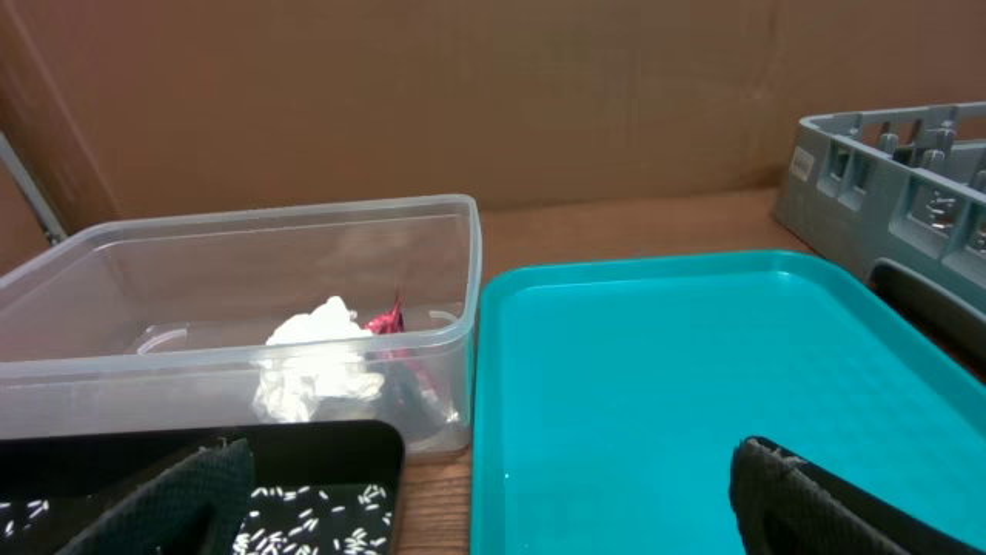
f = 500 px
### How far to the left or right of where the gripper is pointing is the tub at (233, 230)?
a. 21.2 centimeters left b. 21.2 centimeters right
a

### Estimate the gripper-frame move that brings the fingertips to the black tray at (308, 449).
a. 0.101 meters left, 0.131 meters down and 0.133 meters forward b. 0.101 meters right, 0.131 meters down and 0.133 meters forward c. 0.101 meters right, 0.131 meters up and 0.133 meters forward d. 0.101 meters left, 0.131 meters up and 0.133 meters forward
a

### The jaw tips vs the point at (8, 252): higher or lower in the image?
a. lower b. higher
a

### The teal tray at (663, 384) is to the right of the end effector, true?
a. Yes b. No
a

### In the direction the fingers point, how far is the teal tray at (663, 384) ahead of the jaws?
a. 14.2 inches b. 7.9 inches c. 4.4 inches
b

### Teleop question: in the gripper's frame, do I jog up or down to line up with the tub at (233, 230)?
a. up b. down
b

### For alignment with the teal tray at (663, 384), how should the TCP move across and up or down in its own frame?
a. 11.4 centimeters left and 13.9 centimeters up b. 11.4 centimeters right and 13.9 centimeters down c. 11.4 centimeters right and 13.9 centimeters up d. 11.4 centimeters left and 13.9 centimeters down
b

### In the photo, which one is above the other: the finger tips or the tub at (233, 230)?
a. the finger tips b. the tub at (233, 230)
b

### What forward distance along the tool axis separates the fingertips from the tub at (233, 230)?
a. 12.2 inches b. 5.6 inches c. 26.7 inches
a

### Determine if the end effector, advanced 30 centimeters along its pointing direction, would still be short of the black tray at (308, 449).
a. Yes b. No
b

